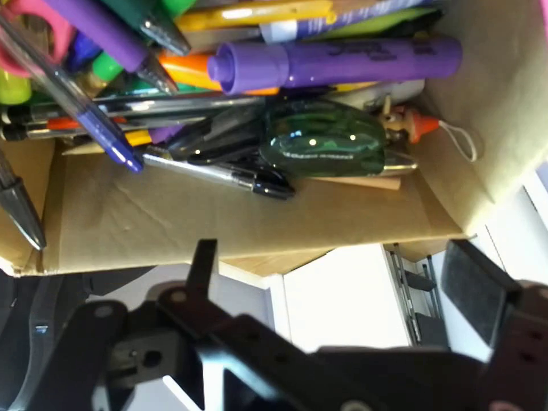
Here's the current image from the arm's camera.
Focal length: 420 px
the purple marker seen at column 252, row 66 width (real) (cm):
1.6
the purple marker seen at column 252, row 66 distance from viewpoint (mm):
148
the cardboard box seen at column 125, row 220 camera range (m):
0.211
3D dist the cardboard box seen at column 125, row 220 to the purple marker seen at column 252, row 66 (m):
0.106
